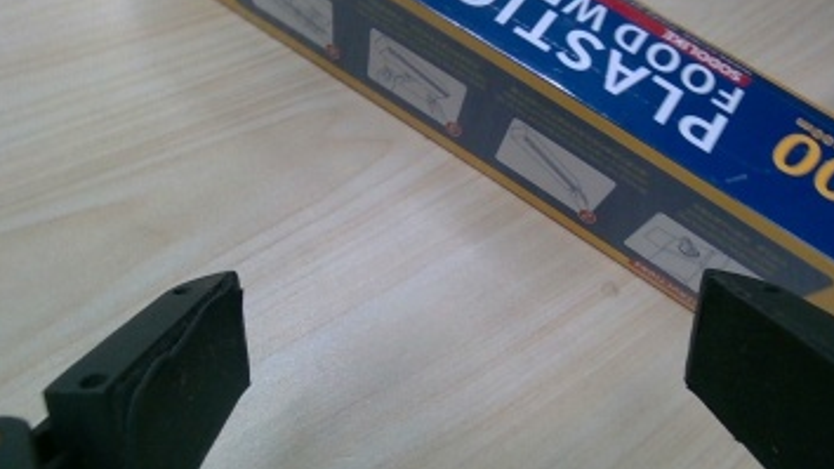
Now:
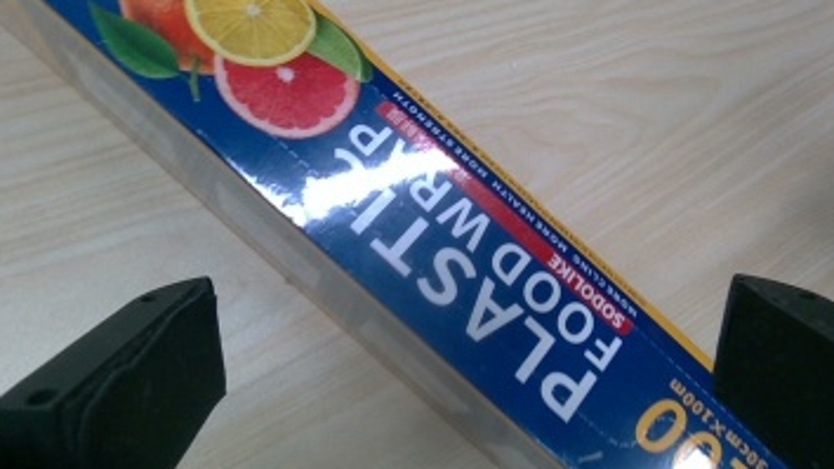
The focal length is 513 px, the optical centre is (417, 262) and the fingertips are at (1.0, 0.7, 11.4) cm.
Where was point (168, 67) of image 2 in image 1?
out of view
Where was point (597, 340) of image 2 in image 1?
[720, 90]
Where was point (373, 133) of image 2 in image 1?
out of view
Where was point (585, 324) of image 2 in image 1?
[706, 79]
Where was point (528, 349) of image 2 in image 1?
[661, 99]
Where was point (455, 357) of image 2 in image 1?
[600, 106]
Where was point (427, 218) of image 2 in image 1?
[555, 10]
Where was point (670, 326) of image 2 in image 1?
[782, 85]
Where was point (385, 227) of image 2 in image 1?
[522, 18]
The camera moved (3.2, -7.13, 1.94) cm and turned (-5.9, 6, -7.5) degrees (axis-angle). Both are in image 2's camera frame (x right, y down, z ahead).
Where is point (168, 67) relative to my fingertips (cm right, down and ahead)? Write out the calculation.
Same point in image 1: out of view, so can't triangulate
Estimated depth ≈ 11.3 cm
Right of the camera = (x - centre x) × depth / focal length = (168 - 417) × 11.3 / 513 = -5.5 cm
Down from the camera = (y - centre y) × depth / focal length = (67 - 262) × 11.3 / 513 = -4.3 cm
Offset = (right, down, depth) - fingertips = (-5.5, -4.3, 11.3) - (1.0, 0.7, 11.4) = (-6.5, -5.0, -0.1) cm
Between the fingers? no
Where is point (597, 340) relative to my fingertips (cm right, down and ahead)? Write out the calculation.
Same point in image 1: (720, 90)
Lens distortion: small
With the camera's turn undone = (720, 90) rotated by (5.9, -6, 7.5) degrees = (683, 78)
Parallax in y = 78 - 340 = -262 px
Pixels from centre = 78 - 262 = -184 px
Depth = (focal length × move down - pixels from centre × move ahead) / parallax = (513 × (-7.13) - (-184) × 1.94) / (-262) = (-3657.69 - (-356.96)) / (-262) = -3300.73 / (-262) = 12.6 cm
Right of the camera = (x - centre x) × depth / focal length = (597 - 417) × 12.6 / 513 = 4.4 cm
Down from the camera = (y - centre y) × depth / focal length = (340 - 262) × 12.6 / 513 = 1.9 cm
Offset = (right, down, depth) - fingertips = (4.4, 1.9, 12.6) - (1.0, 0.7, 11.4) = (3.4, 1.2, 1.2) cm
Between the fingers? maybe
